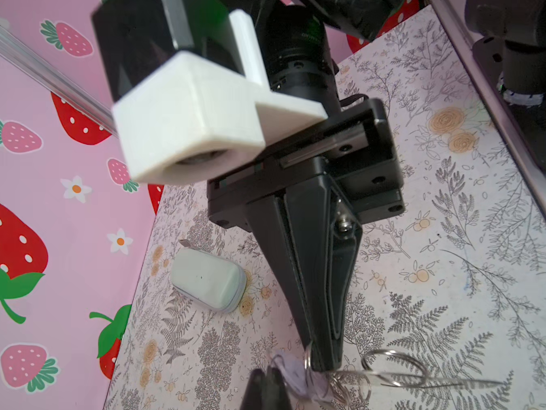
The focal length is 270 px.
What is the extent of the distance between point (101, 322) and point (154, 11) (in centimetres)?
68.6

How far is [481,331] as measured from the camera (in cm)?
24.1

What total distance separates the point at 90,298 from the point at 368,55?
727 millimetres

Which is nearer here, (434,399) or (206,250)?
(434,399)

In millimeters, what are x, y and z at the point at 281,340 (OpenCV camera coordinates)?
(10, 170, 349)

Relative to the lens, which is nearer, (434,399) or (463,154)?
(434,399)

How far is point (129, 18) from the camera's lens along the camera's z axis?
0.068 meters

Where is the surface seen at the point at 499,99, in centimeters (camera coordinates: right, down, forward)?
(25.9, -11.1, 32.7)

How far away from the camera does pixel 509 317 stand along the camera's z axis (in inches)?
9.26

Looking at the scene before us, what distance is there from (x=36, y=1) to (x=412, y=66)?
2.278 ft

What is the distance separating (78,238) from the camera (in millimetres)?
599

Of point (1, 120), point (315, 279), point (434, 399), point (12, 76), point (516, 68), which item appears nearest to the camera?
point (315, 279)

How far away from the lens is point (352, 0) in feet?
0.534

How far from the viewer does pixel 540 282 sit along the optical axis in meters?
0.235

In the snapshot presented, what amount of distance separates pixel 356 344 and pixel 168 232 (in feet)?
1.674

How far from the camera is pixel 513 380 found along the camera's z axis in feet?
0.706

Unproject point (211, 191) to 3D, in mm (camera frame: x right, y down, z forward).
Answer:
(-35, -6, 155)

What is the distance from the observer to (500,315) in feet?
0.784

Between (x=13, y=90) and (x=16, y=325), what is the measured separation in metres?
0.462

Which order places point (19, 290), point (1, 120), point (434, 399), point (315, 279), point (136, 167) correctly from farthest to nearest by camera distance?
1. point (1, 120)
2. point (19, 290)
3. point (434, 399)
4. point (315, 279)
5. point (136, 167)

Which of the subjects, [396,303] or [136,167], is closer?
[136,167]

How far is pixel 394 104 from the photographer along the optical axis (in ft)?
1.391

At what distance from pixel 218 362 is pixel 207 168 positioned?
15.15 inches
